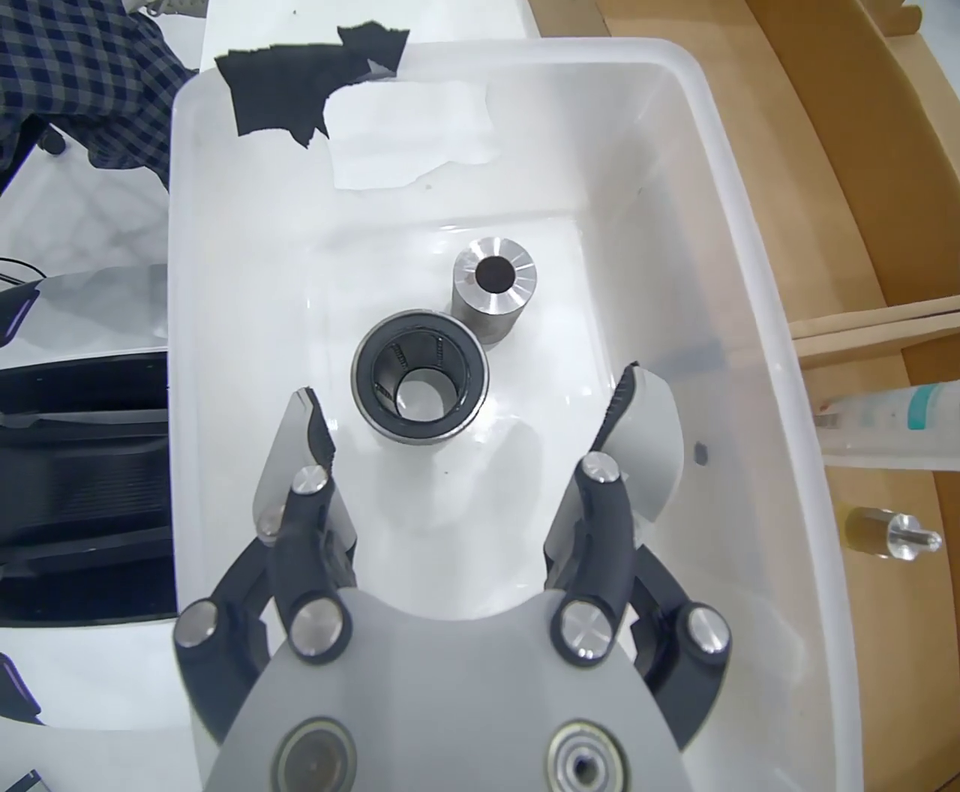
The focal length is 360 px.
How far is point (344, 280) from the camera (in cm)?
21.0
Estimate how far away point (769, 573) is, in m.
0.12
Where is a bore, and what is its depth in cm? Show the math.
Position in the image: (492, 289)
Endpoints: (475, 274), (515, 274)
Size in the image = 515 − 475 = 40 px
Physical size ≈ 1.8 cm
Distance = focal length × physical size / size in the image = 360 × 1.8 / 40 = 16.2 cm
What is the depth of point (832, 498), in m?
0.20
